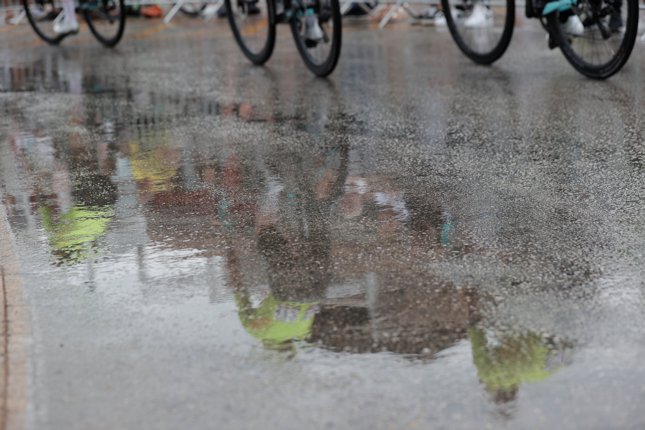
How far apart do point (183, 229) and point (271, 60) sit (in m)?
5.43

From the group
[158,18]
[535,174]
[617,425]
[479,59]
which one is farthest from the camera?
[158,18]

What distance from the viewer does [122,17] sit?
9.72m

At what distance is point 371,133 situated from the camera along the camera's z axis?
193 inches

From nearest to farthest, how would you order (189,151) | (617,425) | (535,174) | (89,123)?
(617,425), (535,174), (189,151), (89,123)

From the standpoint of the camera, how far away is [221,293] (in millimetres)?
2684

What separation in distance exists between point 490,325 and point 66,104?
5.06 m

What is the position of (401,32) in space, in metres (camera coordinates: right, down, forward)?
(1.16, -2.67, 10.62)

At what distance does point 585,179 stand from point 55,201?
2764mm

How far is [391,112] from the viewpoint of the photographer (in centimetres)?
550

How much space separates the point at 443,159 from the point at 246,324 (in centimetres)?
213

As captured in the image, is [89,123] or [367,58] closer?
[89,123]

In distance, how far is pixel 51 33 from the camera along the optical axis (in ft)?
35.5

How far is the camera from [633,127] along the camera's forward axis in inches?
184

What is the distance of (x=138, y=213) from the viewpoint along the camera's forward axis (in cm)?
354

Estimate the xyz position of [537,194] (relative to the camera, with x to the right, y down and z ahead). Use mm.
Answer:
(1064, -102, 3592)

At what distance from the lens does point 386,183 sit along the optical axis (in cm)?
386

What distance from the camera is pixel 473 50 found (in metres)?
7.41

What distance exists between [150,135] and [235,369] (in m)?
3.28

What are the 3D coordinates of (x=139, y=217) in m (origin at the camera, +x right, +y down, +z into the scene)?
(-0.88, 0.01, 3.48)

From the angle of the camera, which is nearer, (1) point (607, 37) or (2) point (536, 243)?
(2) point (536, 243)

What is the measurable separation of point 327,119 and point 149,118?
143 cm

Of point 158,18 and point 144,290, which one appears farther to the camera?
point 158,18
